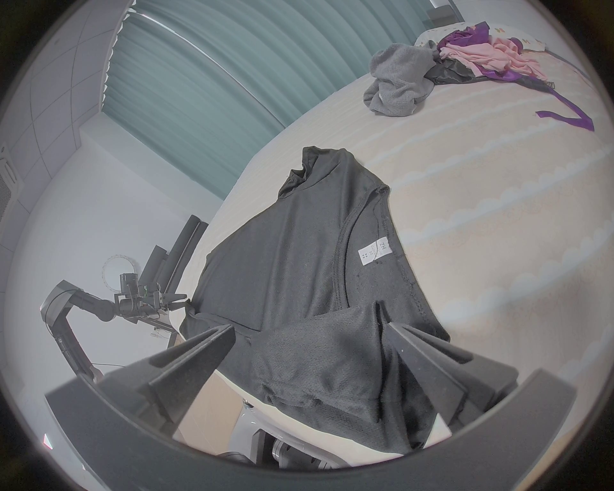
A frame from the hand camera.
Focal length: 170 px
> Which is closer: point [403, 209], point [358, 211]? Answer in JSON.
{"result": "point [403, 209]"}
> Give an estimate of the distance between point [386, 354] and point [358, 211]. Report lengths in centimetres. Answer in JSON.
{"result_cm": 15.7}
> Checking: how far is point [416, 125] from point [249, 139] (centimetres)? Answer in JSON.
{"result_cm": 186.2}
